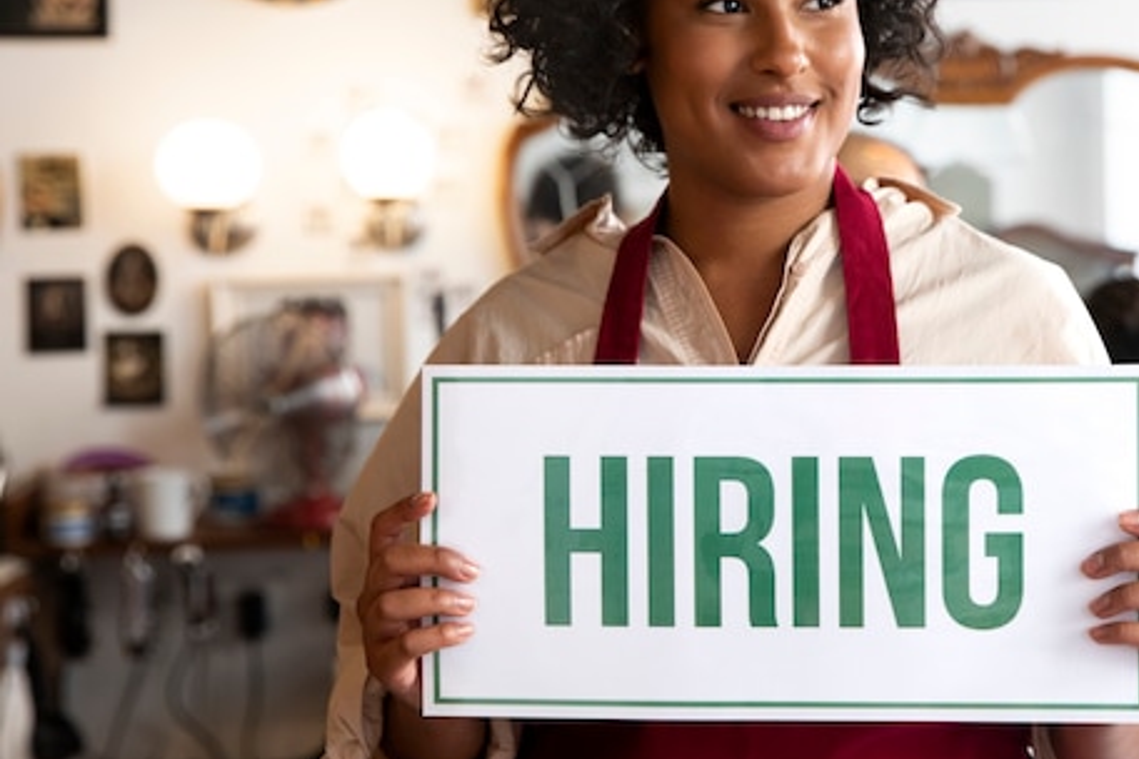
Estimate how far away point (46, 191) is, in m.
3.854
